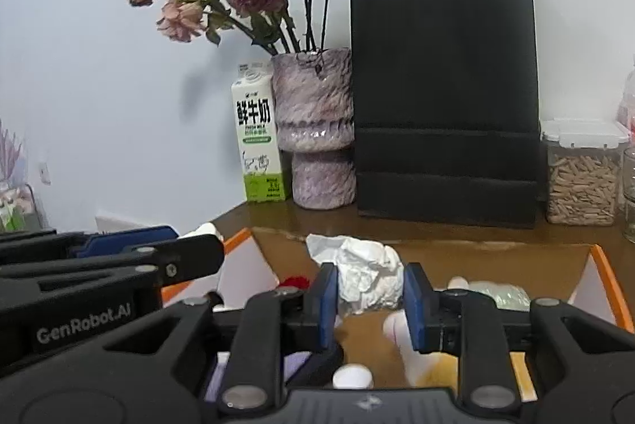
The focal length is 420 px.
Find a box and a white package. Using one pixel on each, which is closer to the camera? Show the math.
Box: at (251, 92), depth ≈ 66.6 cm
White package: at (371, 269), depth ≈ 14.7 cm
Depths: 14.7 < 66.6
Closer to the camera: white package
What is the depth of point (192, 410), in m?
0.050
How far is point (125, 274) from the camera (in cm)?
10.5
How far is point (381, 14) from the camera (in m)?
0.544
